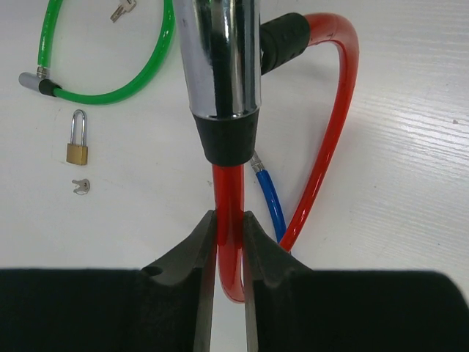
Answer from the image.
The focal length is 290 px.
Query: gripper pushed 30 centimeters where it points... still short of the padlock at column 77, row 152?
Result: no
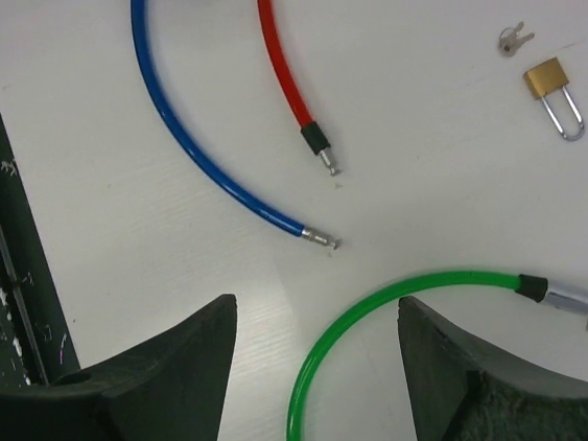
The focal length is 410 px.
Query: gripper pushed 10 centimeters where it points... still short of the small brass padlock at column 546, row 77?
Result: yes
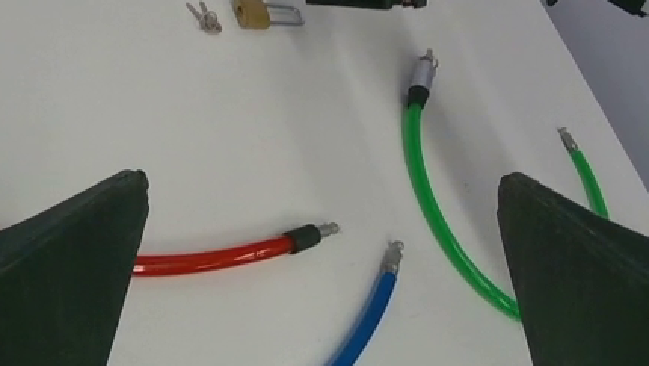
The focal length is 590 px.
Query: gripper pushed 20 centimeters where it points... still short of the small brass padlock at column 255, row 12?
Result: yes
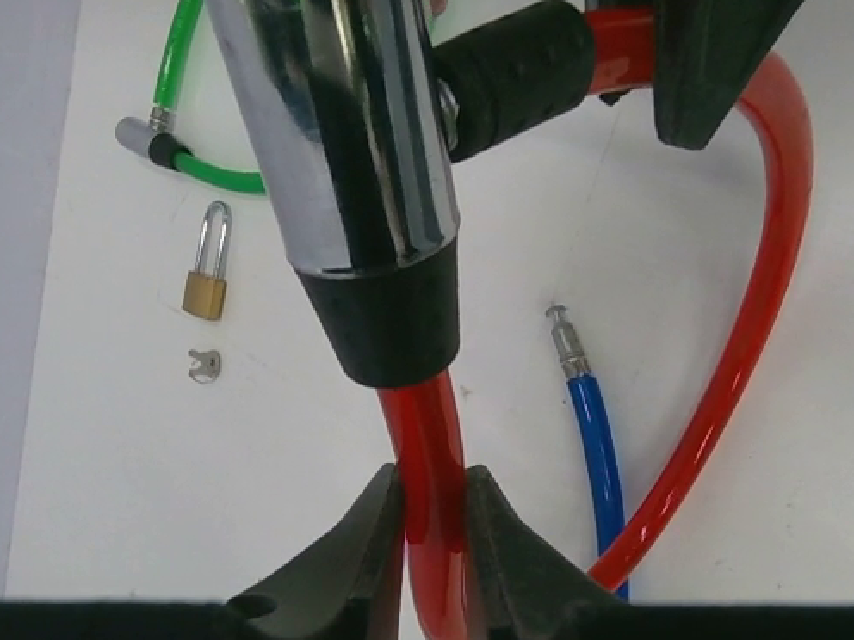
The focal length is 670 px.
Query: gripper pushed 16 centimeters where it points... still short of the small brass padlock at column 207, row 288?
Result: yes
